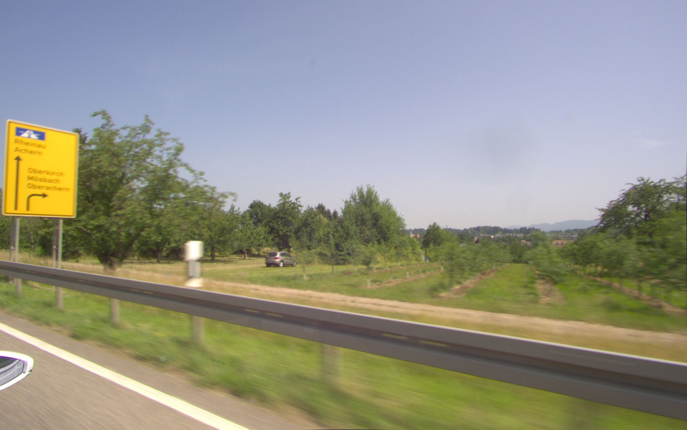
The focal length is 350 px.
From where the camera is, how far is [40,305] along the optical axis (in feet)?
20.7

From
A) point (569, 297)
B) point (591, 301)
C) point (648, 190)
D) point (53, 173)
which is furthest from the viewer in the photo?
point (648, 190)

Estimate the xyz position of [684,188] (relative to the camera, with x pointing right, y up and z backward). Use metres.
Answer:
(35.56, 3.31, -36.68)

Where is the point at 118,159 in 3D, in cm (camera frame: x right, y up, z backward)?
(-983, 259, -1530)

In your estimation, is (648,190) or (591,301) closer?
(591,301)

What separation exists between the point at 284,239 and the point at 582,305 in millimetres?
39829

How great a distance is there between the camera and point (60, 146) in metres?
9.96

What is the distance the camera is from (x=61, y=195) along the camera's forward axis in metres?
9.95

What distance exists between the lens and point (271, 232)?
52.9 metres

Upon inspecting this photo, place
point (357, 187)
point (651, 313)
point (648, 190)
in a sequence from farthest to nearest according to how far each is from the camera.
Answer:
point (357, 187) → point (648, 190) → point (651, 313)

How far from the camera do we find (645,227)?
36.6 m

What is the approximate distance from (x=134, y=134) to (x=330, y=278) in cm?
1510

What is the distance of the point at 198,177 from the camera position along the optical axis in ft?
46.3

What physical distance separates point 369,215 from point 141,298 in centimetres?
5167

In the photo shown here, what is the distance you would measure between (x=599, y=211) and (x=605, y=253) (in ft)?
81.4

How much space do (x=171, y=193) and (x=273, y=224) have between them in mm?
37505

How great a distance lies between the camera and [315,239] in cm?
5942

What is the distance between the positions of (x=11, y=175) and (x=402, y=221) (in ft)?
177

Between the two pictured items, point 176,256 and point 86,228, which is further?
point 176,256

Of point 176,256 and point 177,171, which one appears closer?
point 177,171

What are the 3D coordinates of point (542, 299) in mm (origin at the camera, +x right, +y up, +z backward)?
(11428, -4279, -20185)

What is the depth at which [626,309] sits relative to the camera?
14295mm

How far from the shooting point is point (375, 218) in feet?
182
